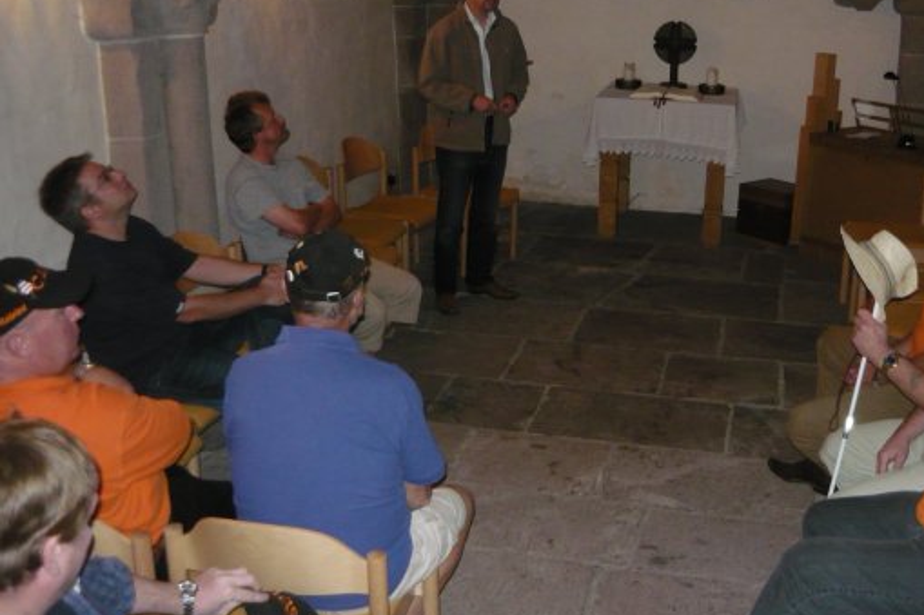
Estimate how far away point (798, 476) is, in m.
3.56
